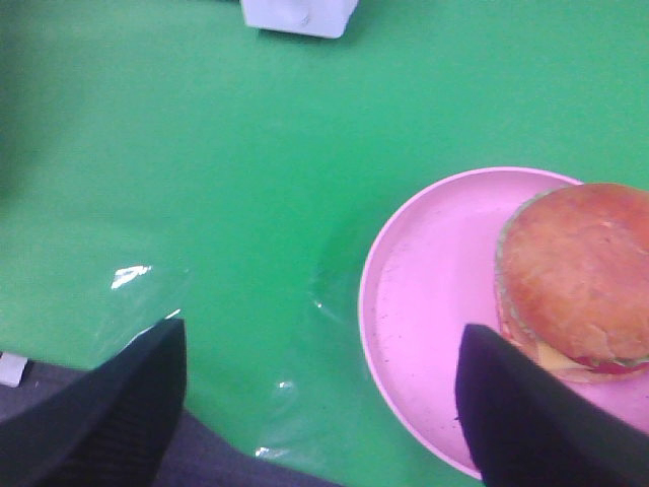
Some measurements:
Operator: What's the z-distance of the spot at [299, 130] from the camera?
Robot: 427 millimetres.
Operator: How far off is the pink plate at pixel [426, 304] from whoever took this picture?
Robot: 340 millimetres.
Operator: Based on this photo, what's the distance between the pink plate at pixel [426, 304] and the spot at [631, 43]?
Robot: 303 millimetres.
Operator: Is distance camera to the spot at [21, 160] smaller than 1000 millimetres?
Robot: Yes.
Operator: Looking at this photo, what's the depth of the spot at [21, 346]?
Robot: 366 millimetres.
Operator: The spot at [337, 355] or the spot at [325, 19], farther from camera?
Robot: The spot at [325, 19].
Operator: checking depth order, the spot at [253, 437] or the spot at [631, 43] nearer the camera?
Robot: The spot at [253, 437].
